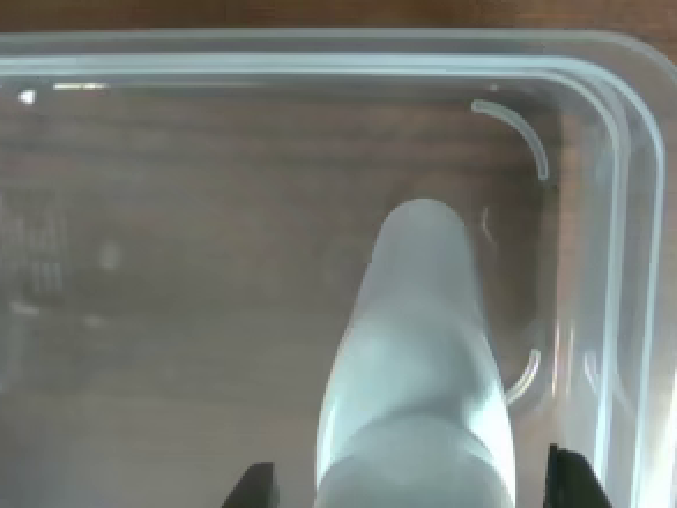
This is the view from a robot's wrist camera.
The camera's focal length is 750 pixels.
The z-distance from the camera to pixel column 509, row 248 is 23 cm.
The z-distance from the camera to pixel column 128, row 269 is 26 cm.
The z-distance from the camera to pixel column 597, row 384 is 24 cm.
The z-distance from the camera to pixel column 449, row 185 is 23 cm.
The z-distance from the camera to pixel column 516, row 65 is 22 cm.
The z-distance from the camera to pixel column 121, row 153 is 25 cm.
